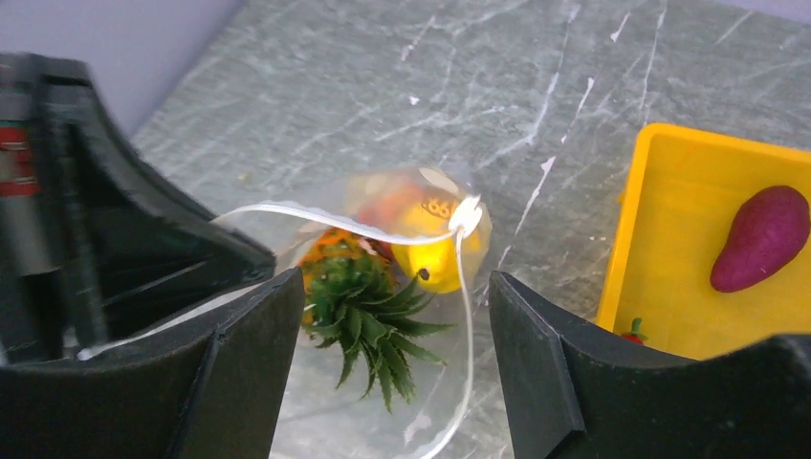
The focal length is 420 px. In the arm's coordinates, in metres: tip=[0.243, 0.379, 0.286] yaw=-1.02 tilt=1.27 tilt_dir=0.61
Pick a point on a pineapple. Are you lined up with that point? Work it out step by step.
Pineapple: at (359, 313)
Going straight down, the gripper lands at: (463, 354)
Error right in the image ≈ -0.067 m
Error up in the image ≈ 0.020 m
Image right, in the arm's axes = (cos(yaw), sin(yaw)) = (cos(-1.02), sin(-1.02)) = (0.523, -0.852)
Image up, in the arm's axes = (-sin(yaw), cos(yaw)) = (0.852, 0.523)
Move = error right × image right + error up × image up = -0.067 × (0.523, -0.852) + 0.020 × (0.852, 0.523) = (-0.018, 0.068) m
Goal = tip + move = (0.243, 0.379) + (-0.018, 0.068) = (0.225, 0.447) m
Distance to move = √((-0.018)² + 0.068²) = 0.070 m
Lined up (within 0.02 m)? 0.070 ≥ 0.02, so no
